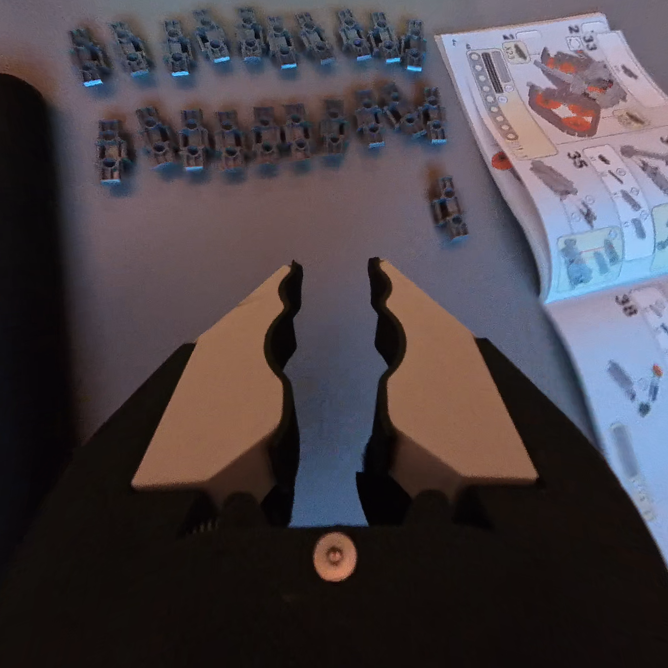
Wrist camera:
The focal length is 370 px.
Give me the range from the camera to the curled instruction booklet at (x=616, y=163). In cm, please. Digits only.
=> 19.4
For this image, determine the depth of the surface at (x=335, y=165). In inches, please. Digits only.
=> 8.0
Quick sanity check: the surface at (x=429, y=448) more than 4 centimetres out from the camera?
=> yes
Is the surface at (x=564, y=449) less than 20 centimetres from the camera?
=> yes
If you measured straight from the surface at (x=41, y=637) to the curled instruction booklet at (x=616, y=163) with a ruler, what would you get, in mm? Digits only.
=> 274
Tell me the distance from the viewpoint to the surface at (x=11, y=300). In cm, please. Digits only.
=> 16.0
